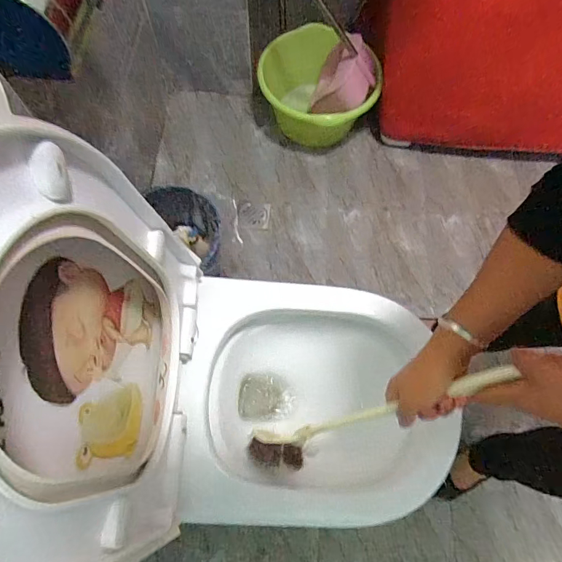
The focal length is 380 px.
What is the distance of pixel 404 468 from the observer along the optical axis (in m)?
0.554

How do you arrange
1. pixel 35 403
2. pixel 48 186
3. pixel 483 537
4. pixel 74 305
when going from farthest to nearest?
pixel 483 537, pixel 74 305, pixel 35 403, pixel 48 186

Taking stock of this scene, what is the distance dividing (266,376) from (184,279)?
284 mm

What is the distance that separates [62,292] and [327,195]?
93.6cm

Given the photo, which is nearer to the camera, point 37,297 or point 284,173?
point 37,297

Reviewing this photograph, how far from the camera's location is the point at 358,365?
2.485ft

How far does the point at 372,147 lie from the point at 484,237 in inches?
17.53

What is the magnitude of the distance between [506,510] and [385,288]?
0.585 metres

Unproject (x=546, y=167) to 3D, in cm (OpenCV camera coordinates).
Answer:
(82.1, -35.1, 118.8)

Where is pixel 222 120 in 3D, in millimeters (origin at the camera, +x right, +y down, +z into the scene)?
(-193, -531, 1272)

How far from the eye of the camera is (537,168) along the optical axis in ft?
3.905

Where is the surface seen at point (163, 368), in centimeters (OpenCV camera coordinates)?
(-14.6, 10.9, 47.5)

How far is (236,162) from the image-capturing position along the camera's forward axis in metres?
1.206

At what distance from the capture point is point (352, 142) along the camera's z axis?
49.23 inches

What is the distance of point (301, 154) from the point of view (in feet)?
4.073

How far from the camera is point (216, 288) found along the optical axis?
0.636 metres

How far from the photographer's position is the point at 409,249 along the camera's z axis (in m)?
1.121

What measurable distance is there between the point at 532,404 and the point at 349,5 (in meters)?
1.116

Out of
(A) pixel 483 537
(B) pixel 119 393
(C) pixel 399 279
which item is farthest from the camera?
(C) pixel 399 279

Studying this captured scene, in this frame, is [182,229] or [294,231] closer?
[182,229]

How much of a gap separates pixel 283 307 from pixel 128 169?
709 millimetres

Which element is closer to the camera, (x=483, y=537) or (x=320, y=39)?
(x=483, y=537)

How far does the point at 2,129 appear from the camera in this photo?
248 mm
